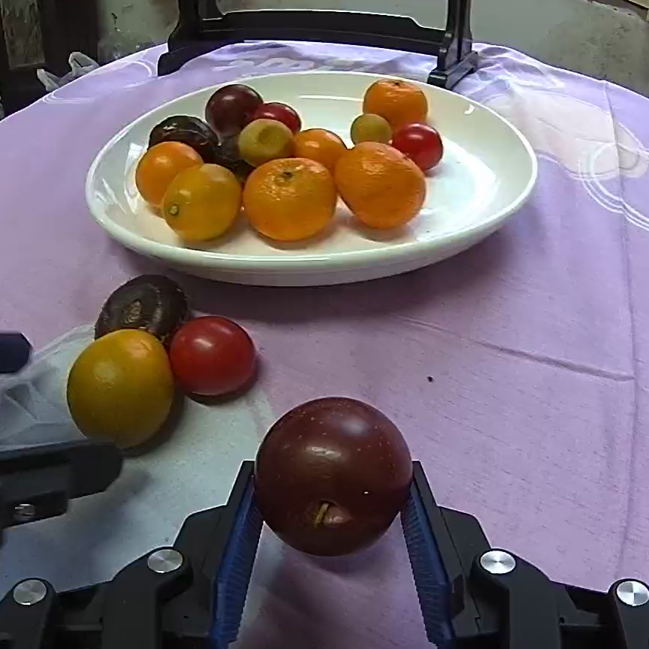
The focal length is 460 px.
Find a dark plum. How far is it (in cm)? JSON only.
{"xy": [333, 475], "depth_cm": 9.6}
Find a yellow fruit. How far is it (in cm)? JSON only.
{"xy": [121, 387], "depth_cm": 13.4}
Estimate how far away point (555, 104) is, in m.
0.343
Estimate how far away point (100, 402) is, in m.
0.134
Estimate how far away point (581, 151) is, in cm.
29.0
